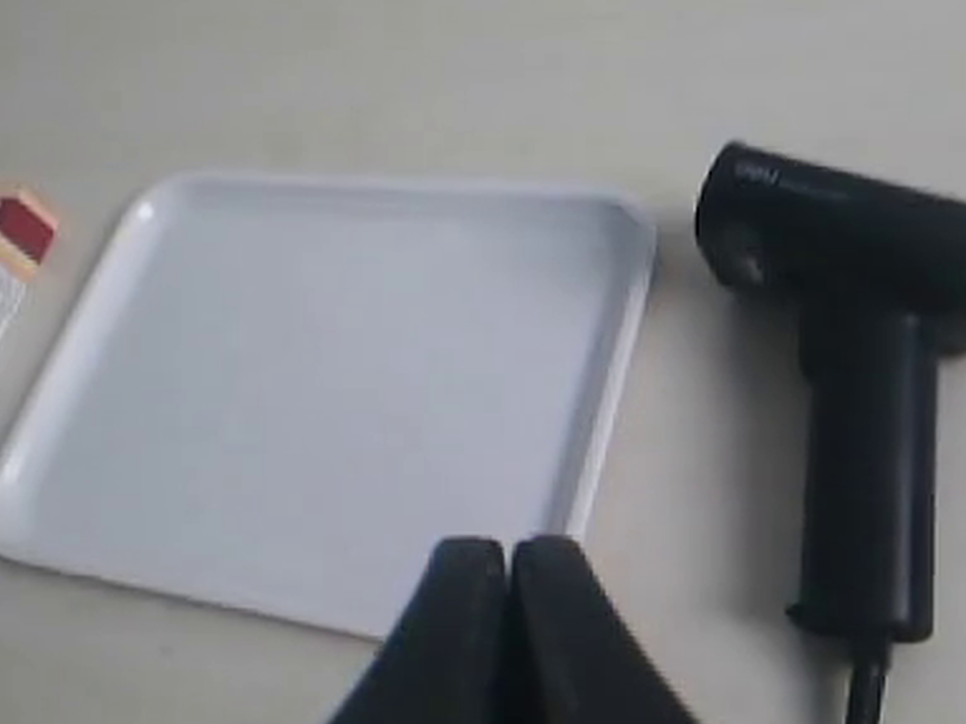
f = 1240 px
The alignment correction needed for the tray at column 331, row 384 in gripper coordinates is 6.6 centimeters left and 13.9 centimeters down.
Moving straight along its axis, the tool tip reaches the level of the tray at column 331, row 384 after 35.6 centimeters.
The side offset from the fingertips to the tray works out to 6.6 centimeters left.
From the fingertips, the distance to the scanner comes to 28.5 centimeters.
